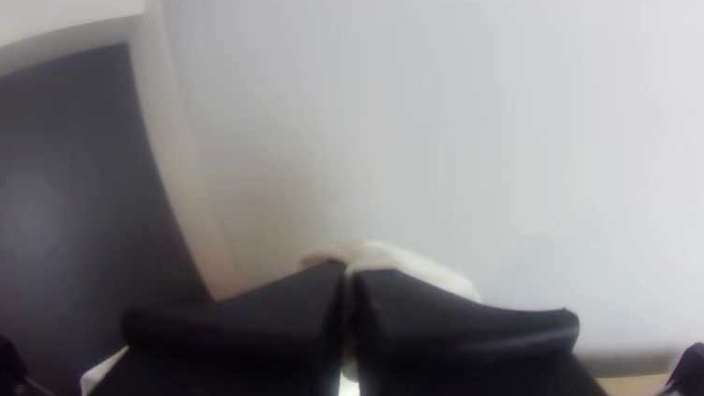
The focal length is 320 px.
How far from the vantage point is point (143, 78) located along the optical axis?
50.72 inches

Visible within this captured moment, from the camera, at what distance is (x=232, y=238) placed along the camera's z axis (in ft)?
3.891

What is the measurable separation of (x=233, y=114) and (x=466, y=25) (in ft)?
2.296

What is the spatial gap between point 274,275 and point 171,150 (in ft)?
2.484

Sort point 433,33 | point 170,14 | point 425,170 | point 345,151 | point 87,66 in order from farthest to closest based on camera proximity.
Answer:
point 87,66 > point 170,14 > point 345,151 > point 425,170 > point 433,33

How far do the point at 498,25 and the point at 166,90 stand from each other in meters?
1.254

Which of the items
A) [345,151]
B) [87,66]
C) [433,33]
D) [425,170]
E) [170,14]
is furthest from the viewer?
[87,66]

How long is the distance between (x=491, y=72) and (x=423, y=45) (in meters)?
0.128

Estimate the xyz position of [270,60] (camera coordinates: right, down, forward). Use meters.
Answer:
(-0.201, -0.336, 0.724)

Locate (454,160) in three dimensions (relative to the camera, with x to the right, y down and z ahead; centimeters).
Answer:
(18.3, -6.5, 55.1)

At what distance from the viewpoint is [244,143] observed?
0.904 m

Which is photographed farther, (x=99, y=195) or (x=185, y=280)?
(x=185, y=280)

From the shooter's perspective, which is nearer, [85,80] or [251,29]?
[251,29]

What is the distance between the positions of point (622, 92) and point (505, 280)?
16.02 inches

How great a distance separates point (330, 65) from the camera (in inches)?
24.79

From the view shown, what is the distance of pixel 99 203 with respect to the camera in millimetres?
1263

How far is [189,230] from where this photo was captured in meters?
1.495

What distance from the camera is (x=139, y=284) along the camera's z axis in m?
1.385

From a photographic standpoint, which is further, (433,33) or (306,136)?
(306,136)

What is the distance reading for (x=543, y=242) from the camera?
499 millimetres

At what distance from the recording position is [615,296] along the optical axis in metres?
0.435

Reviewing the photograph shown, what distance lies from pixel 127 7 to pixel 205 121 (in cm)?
82.8

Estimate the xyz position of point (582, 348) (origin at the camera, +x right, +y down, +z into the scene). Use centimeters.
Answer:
(49.0, 33.2, 50.3)
